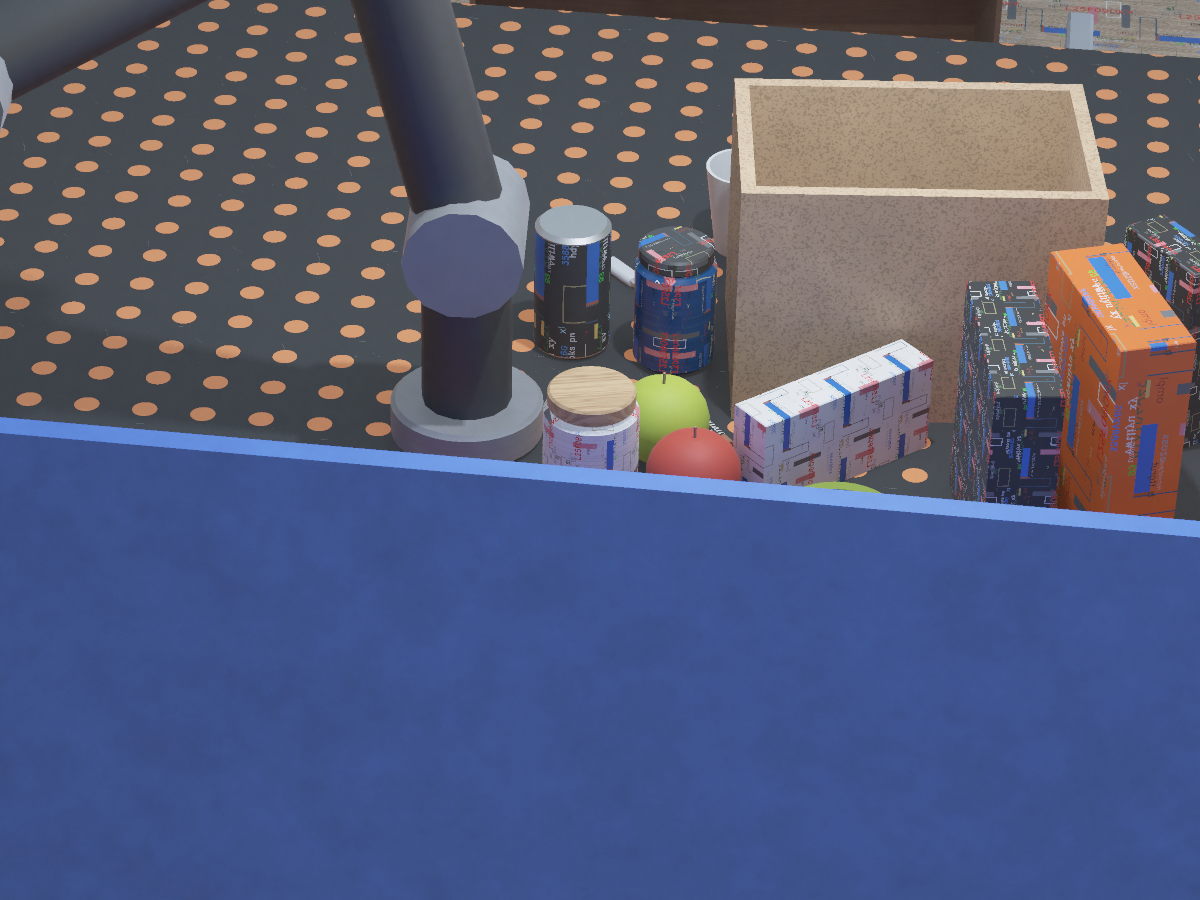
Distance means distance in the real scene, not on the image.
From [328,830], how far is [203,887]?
0.398 ft

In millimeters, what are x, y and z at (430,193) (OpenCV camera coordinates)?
(-135, -204, 2879)

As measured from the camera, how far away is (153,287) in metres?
3.23

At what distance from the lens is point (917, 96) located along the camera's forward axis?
310.7 centimetres

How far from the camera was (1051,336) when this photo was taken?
292.1 cm

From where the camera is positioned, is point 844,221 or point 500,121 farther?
point 500,121

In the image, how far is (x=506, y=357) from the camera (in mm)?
2983

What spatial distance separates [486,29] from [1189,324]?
0.97m

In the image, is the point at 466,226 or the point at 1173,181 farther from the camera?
the point at 1173,181

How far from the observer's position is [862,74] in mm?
3593

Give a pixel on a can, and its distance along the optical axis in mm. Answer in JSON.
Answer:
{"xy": [572, 282], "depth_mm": 3092}

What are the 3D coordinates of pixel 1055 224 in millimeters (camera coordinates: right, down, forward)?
(373, -185, 2960)

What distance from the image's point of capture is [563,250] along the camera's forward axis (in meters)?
3.08

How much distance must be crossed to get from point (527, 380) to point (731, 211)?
0.798 feet

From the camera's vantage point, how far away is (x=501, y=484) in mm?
2545

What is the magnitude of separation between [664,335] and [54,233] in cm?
60.1

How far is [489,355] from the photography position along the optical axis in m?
2.97

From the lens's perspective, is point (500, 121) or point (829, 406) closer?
point (829, 406)
